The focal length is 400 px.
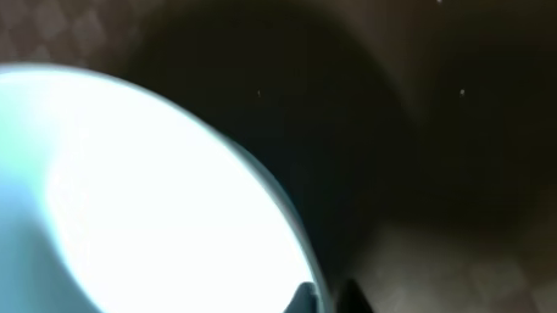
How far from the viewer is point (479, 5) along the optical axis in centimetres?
10.1

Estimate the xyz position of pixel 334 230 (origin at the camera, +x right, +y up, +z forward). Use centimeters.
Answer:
(1.8, -2.3, 12.1)

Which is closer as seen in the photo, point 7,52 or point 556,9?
point 556,9

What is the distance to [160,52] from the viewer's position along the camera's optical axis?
136 millimetres

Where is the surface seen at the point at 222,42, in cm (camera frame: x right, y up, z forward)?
(-1.7, 3.6, 12.8)

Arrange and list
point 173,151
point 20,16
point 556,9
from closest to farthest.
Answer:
point 556,9
point 173,151
point 20,16

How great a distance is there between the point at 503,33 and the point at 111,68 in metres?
0.124

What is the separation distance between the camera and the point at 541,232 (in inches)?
3.95

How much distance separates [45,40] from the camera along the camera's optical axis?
0.152 metres

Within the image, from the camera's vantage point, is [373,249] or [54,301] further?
[54,301]

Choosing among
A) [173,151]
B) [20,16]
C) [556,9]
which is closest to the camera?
[556,9]

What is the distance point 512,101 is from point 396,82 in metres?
0.031

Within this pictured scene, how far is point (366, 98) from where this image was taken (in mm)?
114

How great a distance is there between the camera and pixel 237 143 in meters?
0.128

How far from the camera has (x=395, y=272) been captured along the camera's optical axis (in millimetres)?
115

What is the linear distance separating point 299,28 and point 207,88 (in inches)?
1.38

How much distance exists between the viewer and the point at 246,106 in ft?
0.416

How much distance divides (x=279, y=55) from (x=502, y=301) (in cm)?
9.7

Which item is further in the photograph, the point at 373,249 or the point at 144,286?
the point at 144,286

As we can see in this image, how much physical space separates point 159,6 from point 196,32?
16mm

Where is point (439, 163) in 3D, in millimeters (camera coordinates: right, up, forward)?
(46, -2, 108)

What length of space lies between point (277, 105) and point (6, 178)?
9.5cm

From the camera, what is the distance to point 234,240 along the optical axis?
0.129 metres
